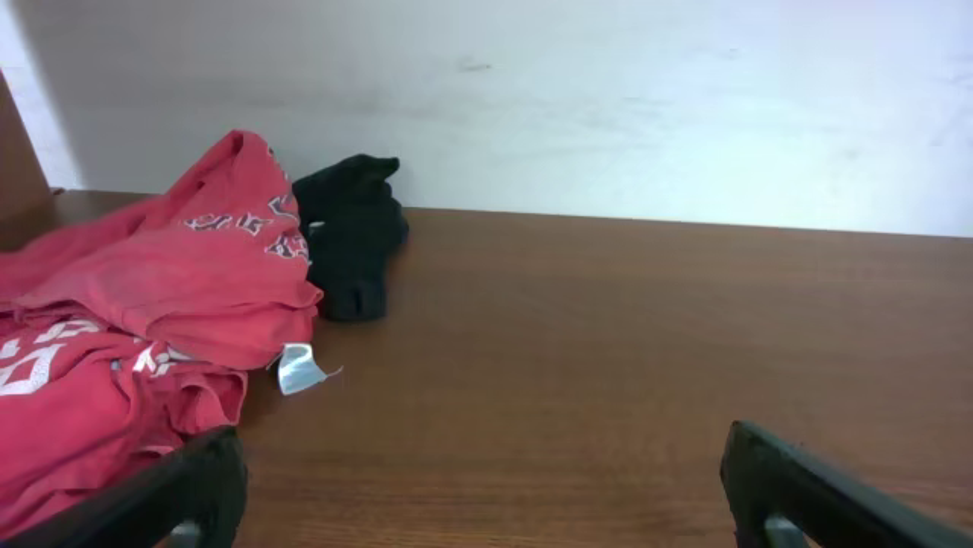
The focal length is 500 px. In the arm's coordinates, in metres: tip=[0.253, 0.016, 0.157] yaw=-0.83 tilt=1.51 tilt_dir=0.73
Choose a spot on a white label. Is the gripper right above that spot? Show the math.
White label: pixel (298, 372)
Going straight down, the gripper lands: below the image
Error right in the image ≈ -0.124 m
Error up in the image ≈ 0.200 m
Image right, in the arm's axes = (cos(yaw), sin(yaw)) = (cos(-0.83), sin(-0.83)) = (0.675, -0.738)
Image up, in the arm's axes = (-sin(yaw), cos(yaw)) = (0.738, 0.675)
Move = error right × image right + error up × image up = -0.124 × (0.675, -0.738) + 0.200 × (0.738, 0.675) = (0.064, 0.227) m
Target = tip + move = (0.253, 0.016) + (0.064, 0.227) = (0.317, 0.243) m
Distance to move = √(0.064² + 0.227²) = 0.236 m
Lined up (within 0.02 m)? 0.236 ≥ 0.02, so no
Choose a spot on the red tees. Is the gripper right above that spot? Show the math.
Red tees: pixel (137, 320)
Going straight down, the gripper lands: below the image
Error right in the image ≈ -0.190 m
Error up in the image ≈ 0.158 m
Image right, in the arm's axes = (cos(yaw), sin(yaw)) = (cos(-0.83), sin(-0.83)) = (0.675, -0.738)
Image up, in the arm's axes = (-sin(yaw), cos(yaw)) = (0.738, 0.675)
Move = error right × image right + error up × image up = -0.190 × (0.675, -0.738) + 0.158 × (0.738, 0.675) = (-0.012, 0.247) m
Target = tip + move = (0.253, 0.016) + (-0.012, 0.247) = (0.241, 0.263) m
Distance to move = √((-0.012)² + 0.247²) = 0.247 m
Lined up (within 0.02 m)? 0.247 ≥ 0.02, so no
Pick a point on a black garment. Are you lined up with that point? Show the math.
Black garment: pixel (353, 230)
Going straight down, the gripper lands: below the image
Error right in the image ≈ -0.121 m
Error up in the image ≈ 0.364 m
Image right, in the arm's axes = (cos(yaw), sin(yaw)) = (cos(-0.83), sin(-0.83)) = (0.675, -0.738)
Image up, in the arm's axes = (-sin(yaw), cos(yaw)) = (0.738, 0.675)
Move = error right × image right + error up × image up = -0.121 × (0.675, -0.738) + 0.364 × (0.738, 0.675) = (0.187, 0.335) m
Target = tip + move = (0.253, 0.016) + (0.187, 0.335) = (0.440, 0.351) m
Distance to move = √(0.187² + 0.335²) = 0.384 m
Lined up (within 0.02 m)? 0.384 ≥ 0.02, so no
